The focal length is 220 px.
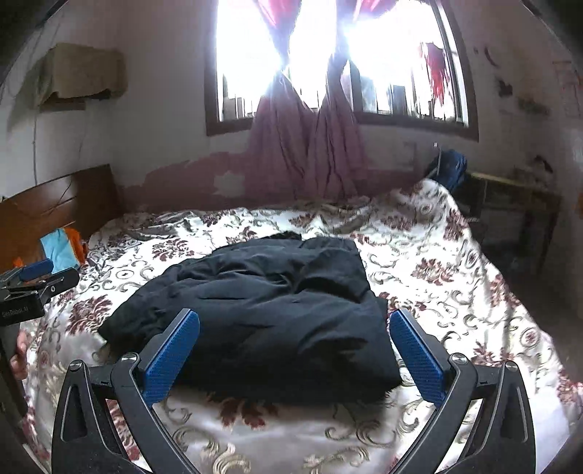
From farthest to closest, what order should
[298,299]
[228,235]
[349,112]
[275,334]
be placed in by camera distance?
[349,112], [228,235], [298,299], [275,334]

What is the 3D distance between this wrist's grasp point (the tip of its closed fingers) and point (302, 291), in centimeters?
20.4

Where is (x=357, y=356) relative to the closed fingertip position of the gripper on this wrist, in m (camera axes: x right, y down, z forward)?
(0.075, 0.093, 0.104)

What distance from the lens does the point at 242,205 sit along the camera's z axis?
131.8cm

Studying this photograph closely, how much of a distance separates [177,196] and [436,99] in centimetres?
183.0

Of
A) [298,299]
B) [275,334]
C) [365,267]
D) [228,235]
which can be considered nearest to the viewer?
[275,334]

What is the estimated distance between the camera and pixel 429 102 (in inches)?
40.37

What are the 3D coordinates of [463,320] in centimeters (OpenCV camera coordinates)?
(39.7, 17.3, 38.7)

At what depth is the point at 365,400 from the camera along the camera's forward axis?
0.234 metres

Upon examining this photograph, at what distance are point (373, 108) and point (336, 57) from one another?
382mm

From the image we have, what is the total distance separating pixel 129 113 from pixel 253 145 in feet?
3.375

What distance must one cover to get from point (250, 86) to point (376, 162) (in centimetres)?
88.4

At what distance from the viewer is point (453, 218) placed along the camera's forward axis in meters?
0.731

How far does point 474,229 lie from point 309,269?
86.7 centimetres

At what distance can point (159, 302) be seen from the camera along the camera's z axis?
1.091 ft

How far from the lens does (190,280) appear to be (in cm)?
38.0

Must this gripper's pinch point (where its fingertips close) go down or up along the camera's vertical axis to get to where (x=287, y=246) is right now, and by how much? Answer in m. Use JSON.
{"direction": "up", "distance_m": 0.035}

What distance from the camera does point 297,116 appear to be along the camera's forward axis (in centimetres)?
105.5

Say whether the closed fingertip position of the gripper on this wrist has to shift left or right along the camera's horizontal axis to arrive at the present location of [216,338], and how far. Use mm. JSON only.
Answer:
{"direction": "left", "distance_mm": 98}

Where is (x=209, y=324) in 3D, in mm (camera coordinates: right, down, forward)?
(-111, 104, 269)

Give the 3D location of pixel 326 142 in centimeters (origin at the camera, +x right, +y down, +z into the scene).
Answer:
(17.6, -54.6, 108.7)

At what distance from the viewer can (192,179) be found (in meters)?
1.274

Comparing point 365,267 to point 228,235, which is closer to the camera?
point 365,267

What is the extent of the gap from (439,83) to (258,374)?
5.527 feet

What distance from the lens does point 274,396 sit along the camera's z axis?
234mm

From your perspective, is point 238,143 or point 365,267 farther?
point 238,143

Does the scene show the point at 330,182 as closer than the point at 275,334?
No
